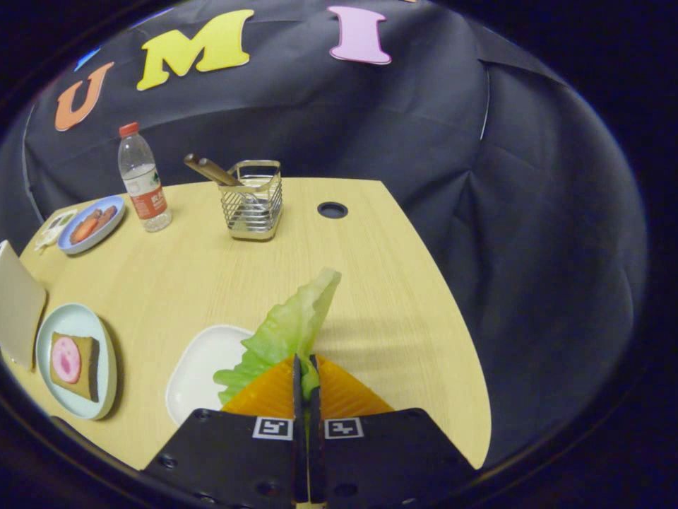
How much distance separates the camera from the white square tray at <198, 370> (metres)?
0.160 m
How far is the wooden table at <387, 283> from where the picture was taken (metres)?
0.304 m
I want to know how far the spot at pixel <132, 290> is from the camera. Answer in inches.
8.3 in
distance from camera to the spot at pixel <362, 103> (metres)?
0.498 m
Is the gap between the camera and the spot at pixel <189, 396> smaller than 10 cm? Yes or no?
no
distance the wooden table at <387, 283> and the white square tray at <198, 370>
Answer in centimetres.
26.0 cm
